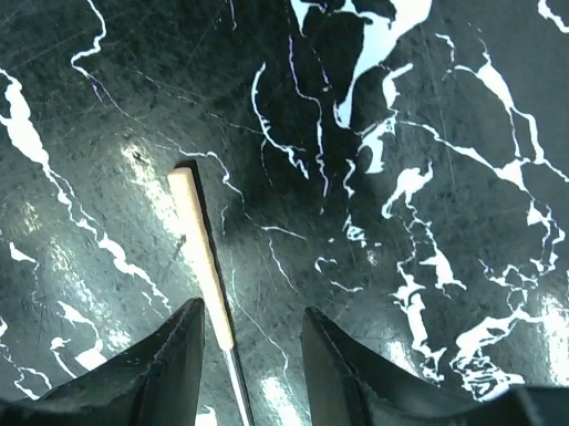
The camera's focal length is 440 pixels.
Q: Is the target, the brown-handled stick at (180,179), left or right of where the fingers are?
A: left
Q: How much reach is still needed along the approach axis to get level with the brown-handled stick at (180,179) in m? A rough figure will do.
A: 0.04
